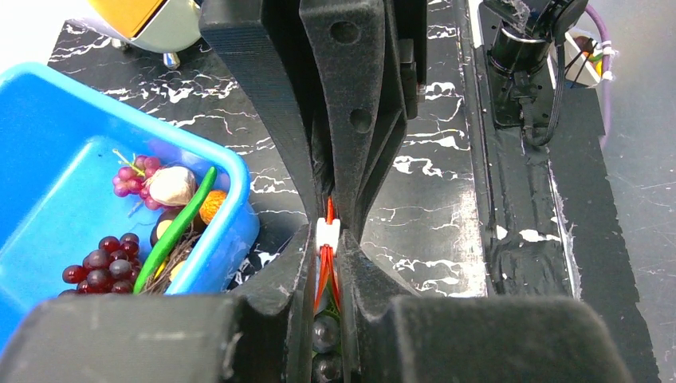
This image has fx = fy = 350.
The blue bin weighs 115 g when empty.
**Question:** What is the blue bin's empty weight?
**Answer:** 115 g

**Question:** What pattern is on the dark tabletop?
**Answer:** It has irregular white veins, like marble.

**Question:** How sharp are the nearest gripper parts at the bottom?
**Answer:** Blurry, out of focus

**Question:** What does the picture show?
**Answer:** A black robot gripper holds something with red-orange strands and dark round shapes over a dark marbled surface, beside a blue bin of fruit and vegetable items.

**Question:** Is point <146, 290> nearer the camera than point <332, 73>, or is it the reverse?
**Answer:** point <332, 73>

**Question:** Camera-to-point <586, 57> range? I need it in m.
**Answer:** 0.412 m

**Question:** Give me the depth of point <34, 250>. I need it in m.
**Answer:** 0.467 m

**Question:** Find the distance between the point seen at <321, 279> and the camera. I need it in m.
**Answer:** 0.135 m

